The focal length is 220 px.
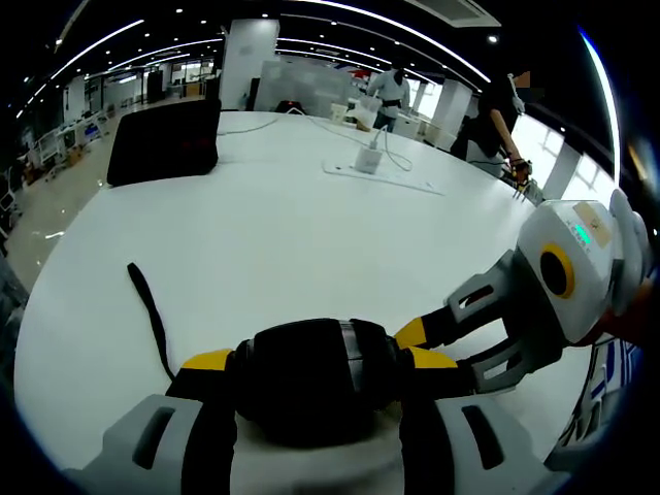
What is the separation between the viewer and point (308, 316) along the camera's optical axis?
7.18 inches

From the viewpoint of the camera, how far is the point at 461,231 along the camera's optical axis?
356mm

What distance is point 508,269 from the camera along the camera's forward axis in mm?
112

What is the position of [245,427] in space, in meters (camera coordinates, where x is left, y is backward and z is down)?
(0.053, -0.105, 0.120)

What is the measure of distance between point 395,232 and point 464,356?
0.190 meters

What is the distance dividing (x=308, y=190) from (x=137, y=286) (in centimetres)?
27.2

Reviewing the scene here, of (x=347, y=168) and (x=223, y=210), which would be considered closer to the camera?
(x=223, y=210)

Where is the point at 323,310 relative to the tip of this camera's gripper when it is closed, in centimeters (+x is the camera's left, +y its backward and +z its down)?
(0.4, -7.3, -0.6)

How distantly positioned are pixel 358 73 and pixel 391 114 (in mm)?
3626

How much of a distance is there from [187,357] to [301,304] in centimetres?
11.0

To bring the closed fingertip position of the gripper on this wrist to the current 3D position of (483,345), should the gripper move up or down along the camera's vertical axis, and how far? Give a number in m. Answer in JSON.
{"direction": "down", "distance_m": 0.050}

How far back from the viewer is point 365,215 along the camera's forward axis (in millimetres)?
314

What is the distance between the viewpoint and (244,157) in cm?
38.7

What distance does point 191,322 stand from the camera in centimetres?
15.1

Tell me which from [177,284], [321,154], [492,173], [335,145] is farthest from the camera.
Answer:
[492,173]

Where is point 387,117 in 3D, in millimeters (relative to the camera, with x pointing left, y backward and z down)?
(-890, -2568, -1903)

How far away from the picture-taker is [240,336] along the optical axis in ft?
0.509

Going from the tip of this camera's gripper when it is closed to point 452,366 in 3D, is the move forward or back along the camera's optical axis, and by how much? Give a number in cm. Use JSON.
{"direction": "back", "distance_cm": 3.9}

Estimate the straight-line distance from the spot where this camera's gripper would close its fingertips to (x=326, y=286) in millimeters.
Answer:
97

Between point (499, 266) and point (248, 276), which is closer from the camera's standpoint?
point (499, 266)

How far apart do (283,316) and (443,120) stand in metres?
6.492

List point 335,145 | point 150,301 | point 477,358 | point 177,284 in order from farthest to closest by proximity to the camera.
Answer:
point 335,145 → point 177,284 → point 150,301 → point 477,358

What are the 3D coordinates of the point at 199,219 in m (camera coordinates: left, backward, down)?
(0.155, -0.238, -0.041)

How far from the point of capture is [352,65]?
14.820 ft

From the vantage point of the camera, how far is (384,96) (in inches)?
95.04

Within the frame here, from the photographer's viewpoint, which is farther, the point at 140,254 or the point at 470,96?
the point at 470,96

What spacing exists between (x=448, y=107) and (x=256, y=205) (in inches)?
253.34
